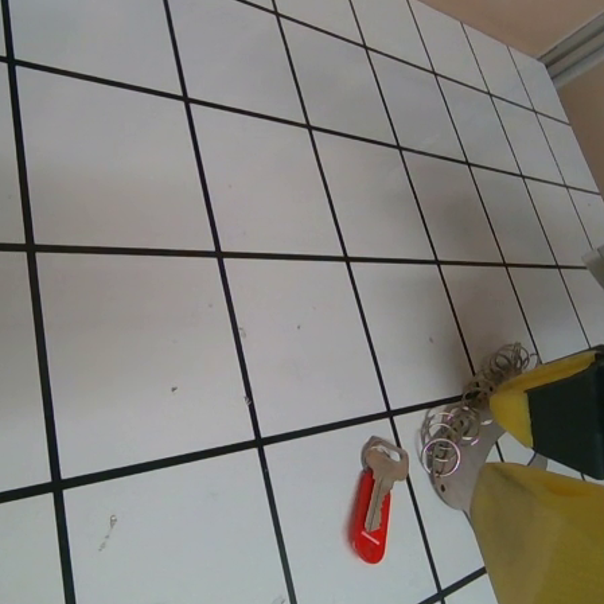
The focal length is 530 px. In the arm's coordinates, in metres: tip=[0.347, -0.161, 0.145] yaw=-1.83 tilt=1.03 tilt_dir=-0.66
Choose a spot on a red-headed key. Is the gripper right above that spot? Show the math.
Red-headed key: at (367, 532)
Where the gripper would land: (28, 518)
Offset right in the picture ≈ 0.169 m
Offset up in the picture ≈ -0.002 m
Picture right, in the arm's axes = (cos(yaw), sin(yaw)) = (cos(-1.83), sin(-1.83)) = (-0.256, -0.967)
Picture up, in the arm's axes = (-sin(yaw), cos(yaw)) = (0.967, -0.256)
Move = offset right × picture right + offset up × picture up = 0.169 × (-0.256, -0.967) + (-0.002) × (0.967, -0.256) = (-0.045, -0.163) m
Target = tip + move = (0.347, -0.161) + (-0.045, -0.163) = (0.302, -0.324) m
Distance to move = √((-0.045)² + (-0.163)²) = 0.169 m
Lined up (within 0.02 m)? 0.169 ≥ 0.02, so no
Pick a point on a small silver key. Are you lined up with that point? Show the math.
Small silver key: at (389, 471)
Where the gripper would land: (28, 518)
Offset right in the picture ≈ 0.189 m
Offset up in the picture ≈ 0.029 m
Picture right, in the arm's axes = (cos(yaw), sin(yaw)) = (cos(-1.83), sin(-1.83)) = (-0.256, -0.967)
Picture up, in the arm's axes = (-sin(yaw), cos(yaw)) = (0.967, -0.256)
Move = offset right × picture right + offset up × picture up = 0.189 × (-0.256, -0.967) + 0.029 × (0.967, -0.256) = (-0.020, -0.190) m
Target = tip + move = (0.347, -0.161) + (-0.020, -0.190) = (0.327, -0.351) m
Distance to move = √((-0.020)² + (-0.190)²) = 0.191 m
Lined up (within 0.02 m)? 0.191 ≥ 0.02, so no
